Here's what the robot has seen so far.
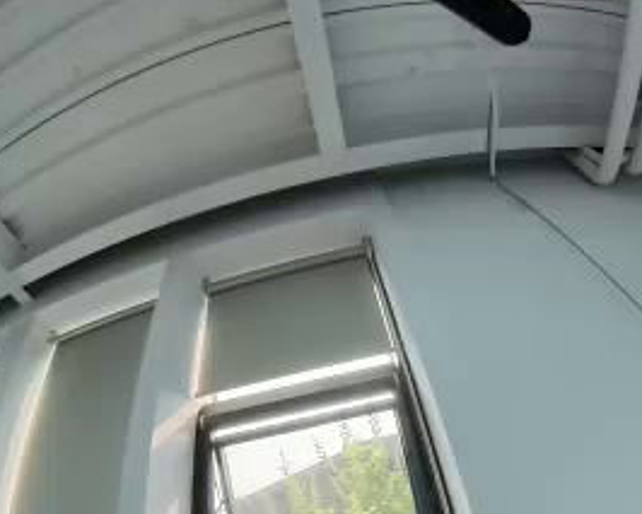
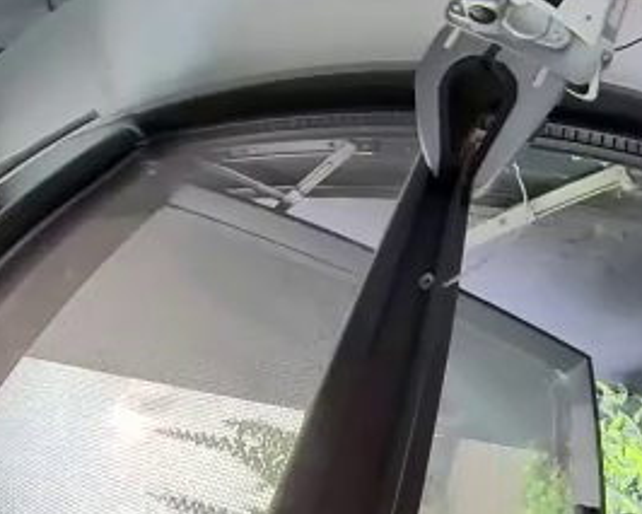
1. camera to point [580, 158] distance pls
About 0.39 m
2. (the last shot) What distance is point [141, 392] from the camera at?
About 0.38 m
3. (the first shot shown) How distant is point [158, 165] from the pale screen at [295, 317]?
About 0.93 m
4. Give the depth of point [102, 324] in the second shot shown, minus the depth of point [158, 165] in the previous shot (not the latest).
-1.23 m
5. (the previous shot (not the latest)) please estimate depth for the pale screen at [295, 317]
About 1.41 m
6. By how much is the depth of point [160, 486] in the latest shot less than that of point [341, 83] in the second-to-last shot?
1.25 m
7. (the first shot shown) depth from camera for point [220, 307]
About 1.56 m
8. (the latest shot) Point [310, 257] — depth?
About 0.60 m
